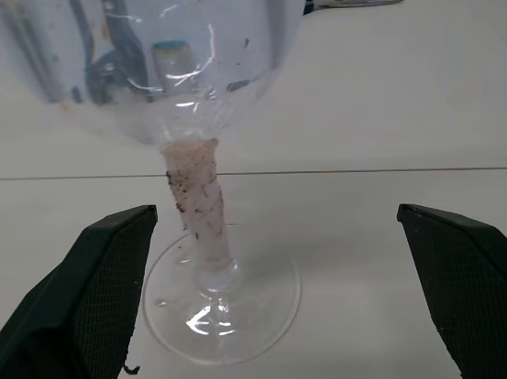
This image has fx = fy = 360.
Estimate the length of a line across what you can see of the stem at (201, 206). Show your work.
Physical size ≈ 1.5 cm
Edge pixels: (178, 209), (222, 204)
Size in the image = sqrt((222 - 178)^2 + (209 - 204)^2) = 44 px
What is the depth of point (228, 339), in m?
0.152
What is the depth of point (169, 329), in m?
0.156
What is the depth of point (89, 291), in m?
0.062
